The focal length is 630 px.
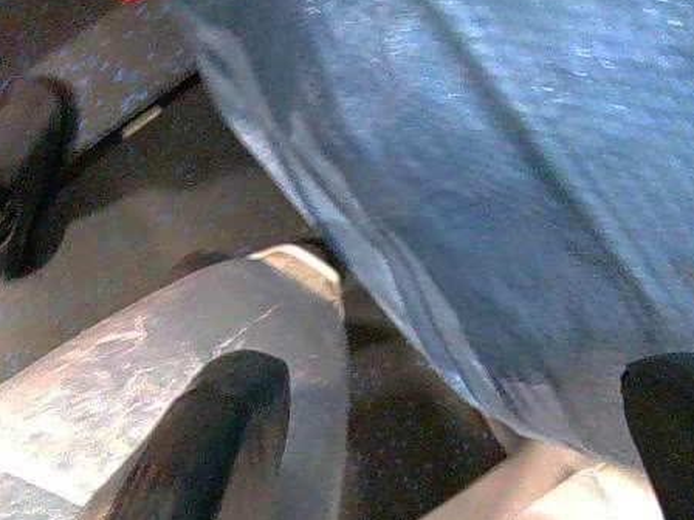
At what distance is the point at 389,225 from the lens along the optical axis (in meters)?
0.25

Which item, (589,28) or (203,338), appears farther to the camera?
(203,338)

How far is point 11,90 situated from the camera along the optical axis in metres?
0.59

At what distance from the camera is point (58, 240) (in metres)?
0.62

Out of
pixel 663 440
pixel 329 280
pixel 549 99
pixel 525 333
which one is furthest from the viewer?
pixel 329 280

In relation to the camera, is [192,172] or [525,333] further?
[192,172]

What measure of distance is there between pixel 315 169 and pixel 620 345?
0.571ft

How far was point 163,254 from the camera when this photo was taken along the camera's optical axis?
620 millimetres

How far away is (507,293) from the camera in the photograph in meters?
0.19

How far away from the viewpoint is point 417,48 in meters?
0.15

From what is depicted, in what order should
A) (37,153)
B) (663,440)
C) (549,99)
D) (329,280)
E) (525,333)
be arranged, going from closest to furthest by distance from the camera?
1. (663,440)
2. (549,99)
3. (525,333)
4. (329,280)
5. (37,153)

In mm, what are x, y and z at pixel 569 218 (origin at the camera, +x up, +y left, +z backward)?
(9, -49, -138)

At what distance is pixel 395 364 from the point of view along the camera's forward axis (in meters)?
0.61

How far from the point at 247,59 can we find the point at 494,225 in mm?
161

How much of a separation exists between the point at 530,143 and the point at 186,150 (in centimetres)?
51.9

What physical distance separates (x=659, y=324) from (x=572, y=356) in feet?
0.16

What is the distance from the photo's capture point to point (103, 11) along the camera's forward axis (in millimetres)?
592

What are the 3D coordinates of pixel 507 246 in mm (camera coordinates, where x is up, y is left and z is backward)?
(3, -44, -170)

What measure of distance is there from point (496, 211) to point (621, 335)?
44 mm

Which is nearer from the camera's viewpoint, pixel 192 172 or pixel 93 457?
pixel 93 457

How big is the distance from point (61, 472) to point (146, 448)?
0.04 metres

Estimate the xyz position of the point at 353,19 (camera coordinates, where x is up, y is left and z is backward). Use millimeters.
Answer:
(61, -2, -163)

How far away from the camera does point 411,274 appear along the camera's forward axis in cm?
28.1
